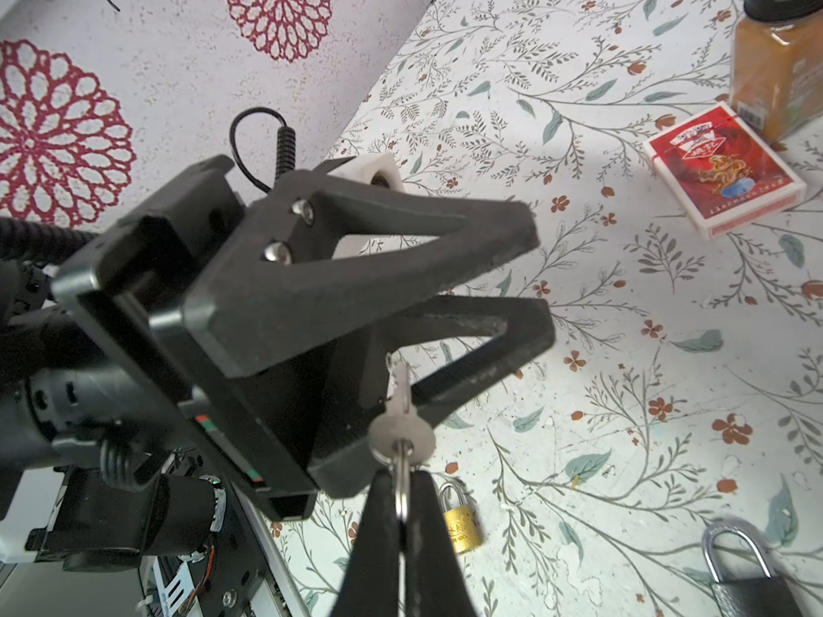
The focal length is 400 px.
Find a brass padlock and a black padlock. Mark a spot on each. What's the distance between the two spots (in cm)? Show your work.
Brass padlock: pixel (462, 518), depth ≈ 27.9 cm
Black padlock: pixel (758, 605), depth ≈ 19.2 cm
Difference across the image ≈ 12.9 cm
Depth difference = 27.9 - 19.2 = 8.7 cm
Distance = √(difference across the image² + depth difference²) = √(12.9² + 8.7²) = 15.6 cm
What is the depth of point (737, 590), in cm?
19.7
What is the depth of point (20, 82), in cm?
45.3
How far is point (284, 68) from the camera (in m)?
0.63
